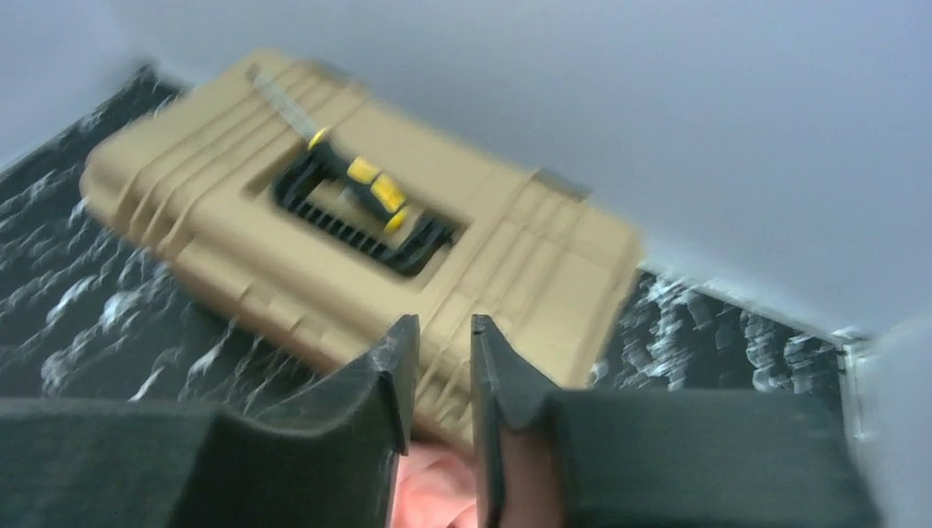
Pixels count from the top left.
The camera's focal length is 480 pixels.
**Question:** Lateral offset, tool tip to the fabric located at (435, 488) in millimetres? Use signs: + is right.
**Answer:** -17

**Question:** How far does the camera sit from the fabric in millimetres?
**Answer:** 377

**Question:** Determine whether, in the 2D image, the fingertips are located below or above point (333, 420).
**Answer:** above

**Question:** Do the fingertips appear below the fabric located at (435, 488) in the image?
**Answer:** no

